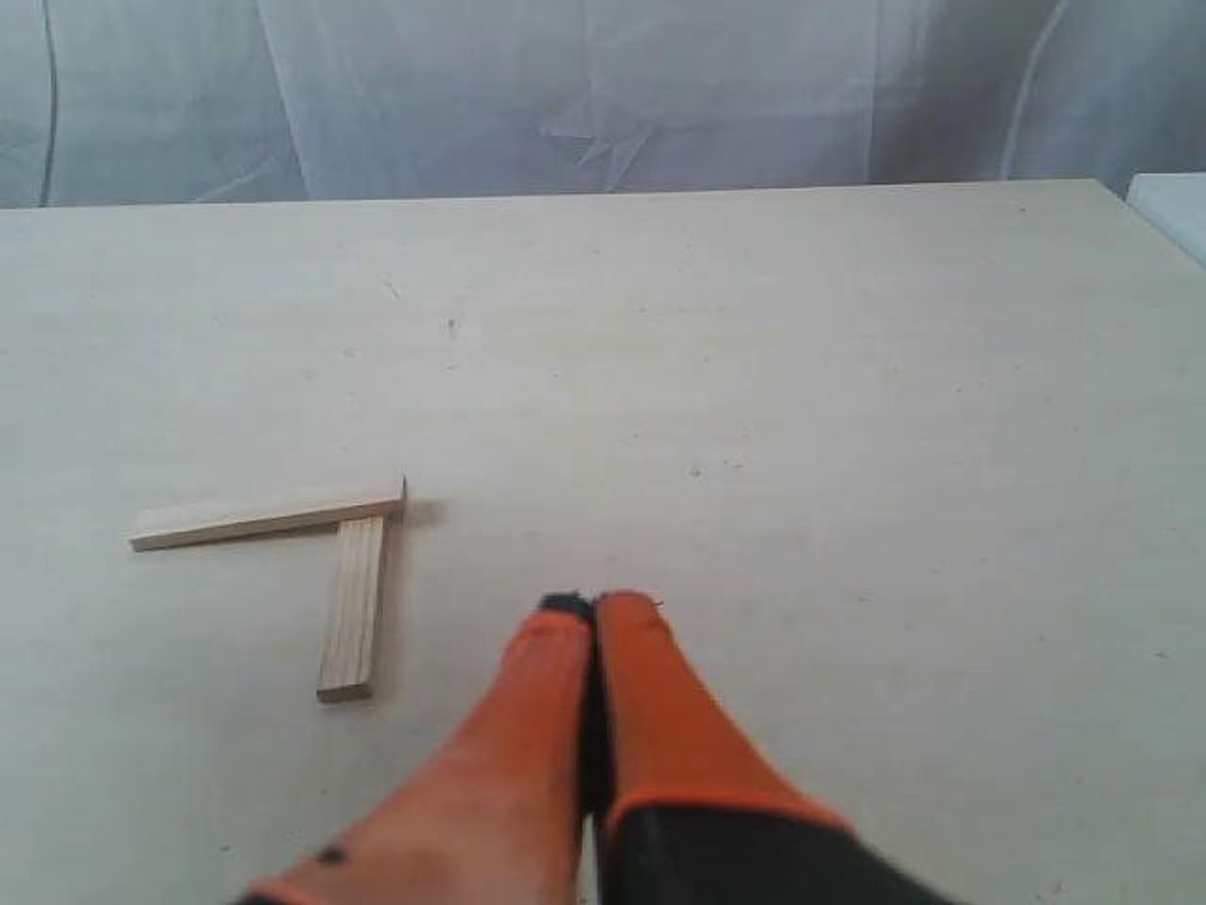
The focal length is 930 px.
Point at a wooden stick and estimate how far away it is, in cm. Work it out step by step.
Pixel: (178, 526)
Endpoints: (132, 532), (403, 493)
Span in pixels = √((403 − 132)² + (532 − 493)²) = 274 px
Physical span ≈ 11.3 cm
Depth = focal length × physical span / span in pixels = 930 × 11.3 / 274 = 38.4 cm
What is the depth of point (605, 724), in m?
0.098
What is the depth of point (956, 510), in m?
0.394
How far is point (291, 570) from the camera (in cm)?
37.5
